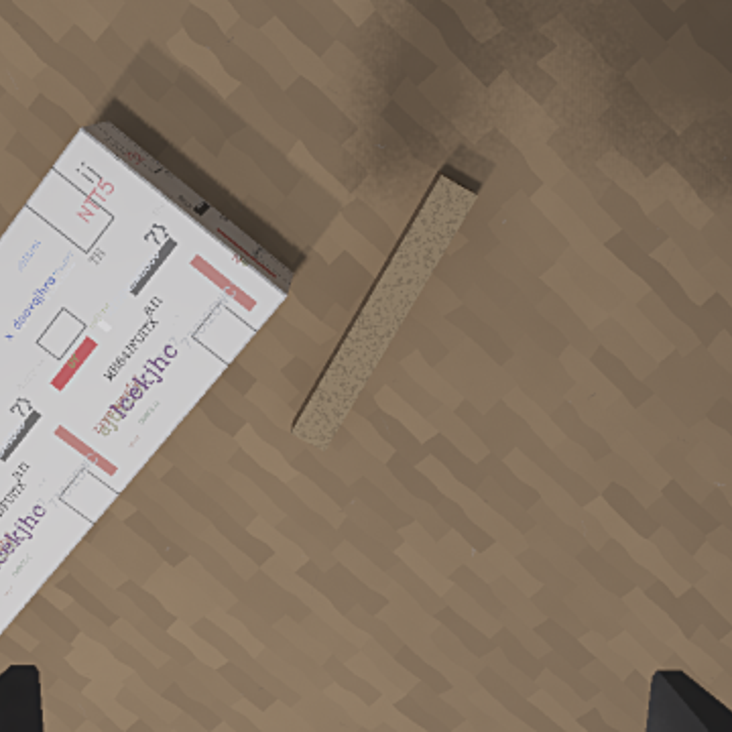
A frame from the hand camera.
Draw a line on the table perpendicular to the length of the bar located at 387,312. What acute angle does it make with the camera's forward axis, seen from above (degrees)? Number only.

60

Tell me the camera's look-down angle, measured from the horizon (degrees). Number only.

73

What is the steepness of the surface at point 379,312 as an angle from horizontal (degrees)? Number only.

1

